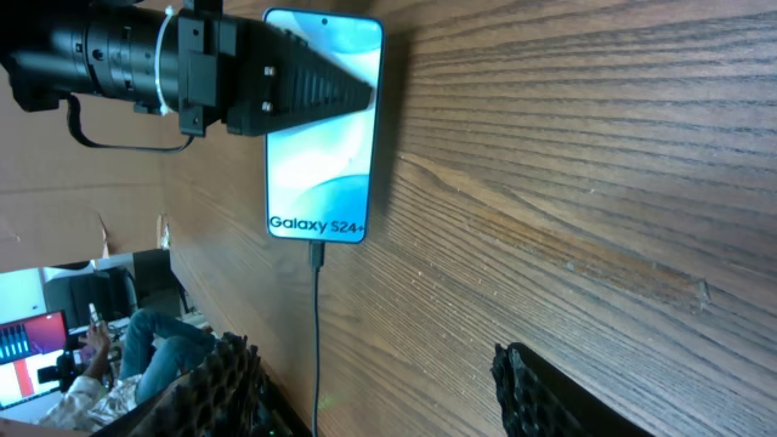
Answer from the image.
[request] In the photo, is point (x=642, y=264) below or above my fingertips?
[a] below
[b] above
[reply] [b] above
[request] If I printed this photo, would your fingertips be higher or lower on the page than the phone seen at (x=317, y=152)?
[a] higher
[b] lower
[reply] [b] lower
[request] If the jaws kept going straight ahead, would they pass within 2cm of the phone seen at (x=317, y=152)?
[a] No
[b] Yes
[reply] [a] No
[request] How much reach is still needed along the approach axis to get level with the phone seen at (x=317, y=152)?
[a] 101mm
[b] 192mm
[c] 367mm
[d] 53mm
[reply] [b] 192mm
